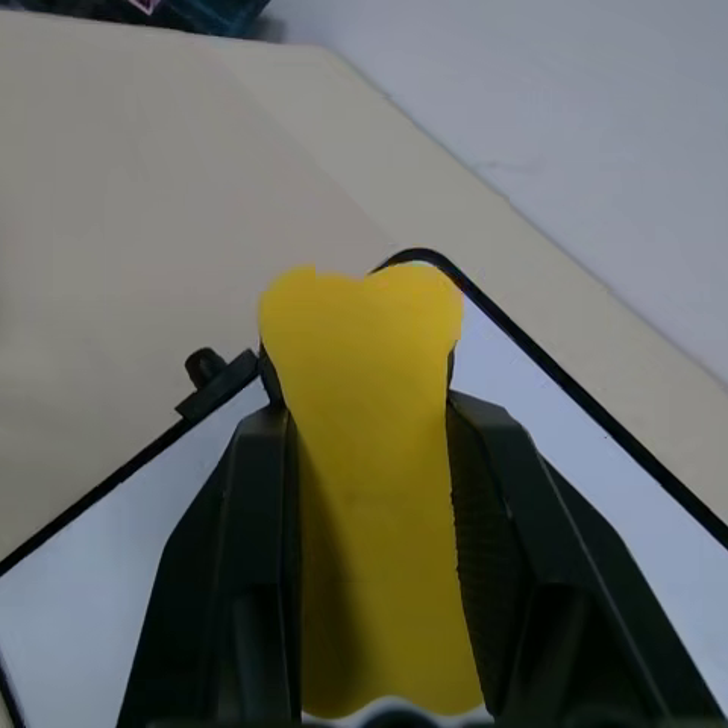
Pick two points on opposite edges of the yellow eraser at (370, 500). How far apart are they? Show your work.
Physical size ≈ 6.5 cm
Edges: (359, 278), (380, 698)
Size in pixels = sqrt((380 - 359)^2 + (698 - 278)^2) = 421 px
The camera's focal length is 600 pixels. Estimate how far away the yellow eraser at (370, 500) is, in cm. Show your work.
Distance from the camera = focal length * physical size / size in pixels = 600 * 6.5 / 421 = 9.3 cm
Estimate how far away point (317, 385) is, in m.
0.093
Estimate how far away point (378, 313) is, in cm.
9.6
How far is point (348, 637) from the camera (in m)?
0.088
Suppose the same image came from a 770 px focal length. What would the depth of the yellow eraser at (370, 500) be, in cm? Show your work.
Distance from the camera = focal length * physical size / size in pixels = 770 * 6.5 / 421 = 11.9 cm
